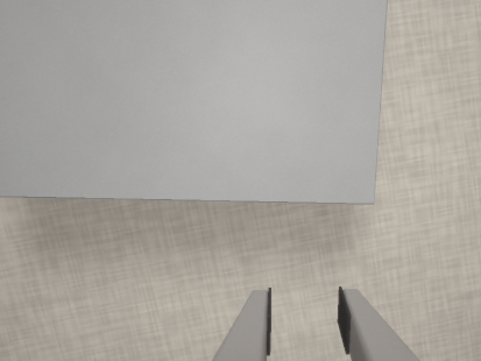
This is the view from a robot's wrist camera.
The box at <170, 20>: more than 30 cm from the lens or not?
no
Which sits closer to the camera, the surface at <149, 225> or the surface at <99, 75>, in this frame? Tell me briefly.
The closer one is the surface at <99, 75>.
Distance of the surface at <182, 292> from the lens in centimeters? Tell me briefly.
Looks like 24.5 cm.
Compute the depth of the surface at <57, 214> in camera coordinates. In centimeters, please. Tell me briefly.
Looks like 24.1 cm.
